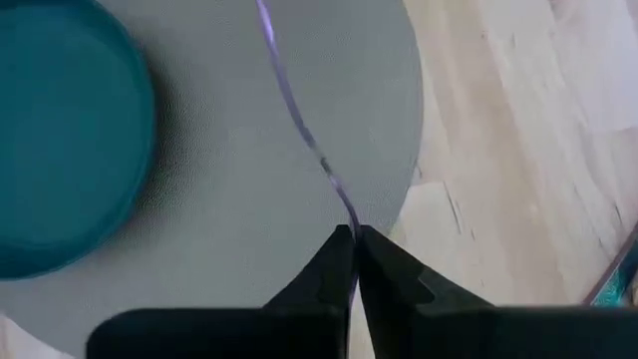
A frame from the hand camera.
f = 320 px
### dist pixel column 555, row 56 to pixel column 272, row 145? Give it in cm. Round it.
Looks like 20 centimeters.

### How far does the camera sit from pixel column 19, row 116? Give it in cm. Round it.
I'd say 23 centimeters.

### Find the depth of pixel column 555, row 56. Give it in cm. Round it.
21 centimeters from the camera.

### Pixel column 470, row 185 to pixel column 19, row 116, how far? Give it in cm. Round it.
Straight line: 32 centimeters.

### distance from camera to pixel column 274, row 291? Give it in cm. Round it.
Pixel column 274, row 291 sits about 22 centimeters away.

